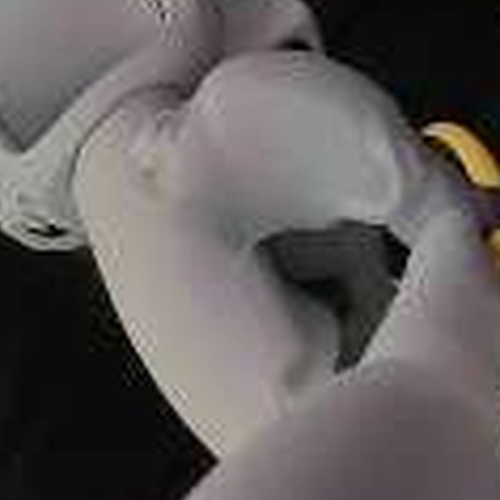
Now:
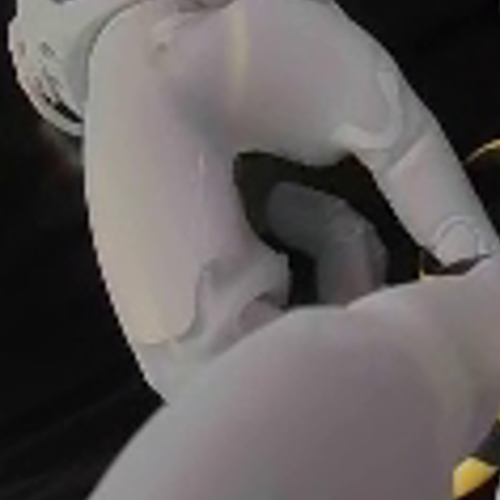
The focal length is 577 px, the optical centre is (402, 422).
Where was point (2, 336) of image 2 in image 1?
[96, 442]
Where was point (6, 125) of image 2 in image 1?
[34, 253]
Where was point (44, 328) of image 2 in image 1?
[132, 415]
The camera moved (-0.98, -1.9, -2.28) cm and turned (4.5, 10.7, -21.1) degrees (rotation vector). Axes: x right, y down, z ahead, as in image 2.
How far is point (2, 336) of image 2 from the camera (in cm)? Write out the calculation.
Same point in image 1: (96, 442)
Lens distortion: too large to triangulate
Depth: about 120.8 cm
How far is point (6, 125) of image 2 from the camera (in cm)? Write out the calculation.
Same point in image 1: (34, 253)
Lens distortion: too large to triangulate
Depth: about 102.4 cm
